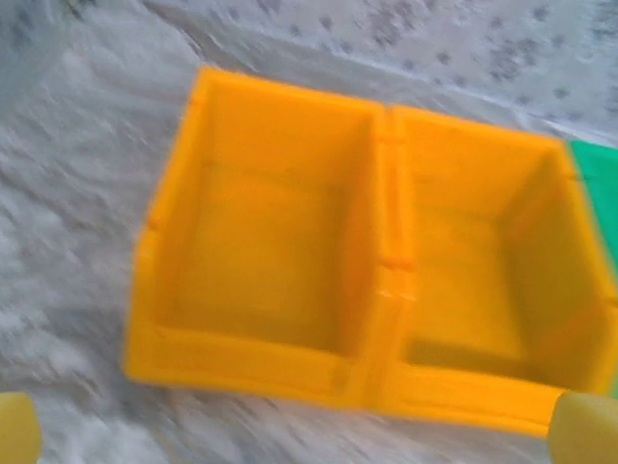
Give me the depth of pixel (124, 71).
It's about 0.414 m away.
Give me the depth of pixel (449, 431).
It's about 0.291 m away.
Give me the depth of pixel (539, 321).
It's about 0.318 m away.
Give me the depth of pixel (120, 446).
It's about 0.251 m away.
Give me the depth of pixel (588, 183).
It's about 0.320 m away.
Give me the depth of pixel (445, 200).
It's about 0.379 m away.
